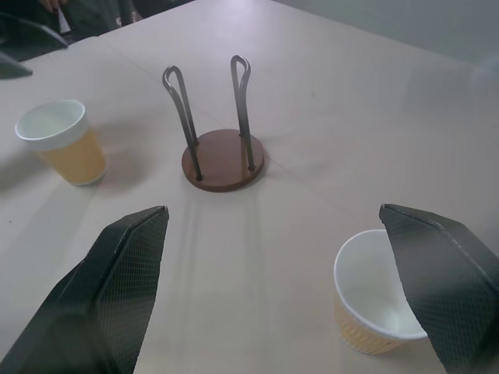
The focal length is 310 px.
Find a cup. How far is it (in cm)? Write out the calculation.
Pixel: (75, 147)
Edges: (46, 162), (88, 119)
Span in the image = √((88 − 46)² + (162 − 119)²) = 60 px
Physical span ≈ 6.8 cm
Distance = focal length × physical span / span in the image = 310 × 6.8 / 60 = 35.1 cm
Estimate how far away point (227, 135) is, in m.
0.415
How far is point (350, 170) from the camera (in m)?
0.371
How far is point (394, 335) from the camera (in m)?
0.179
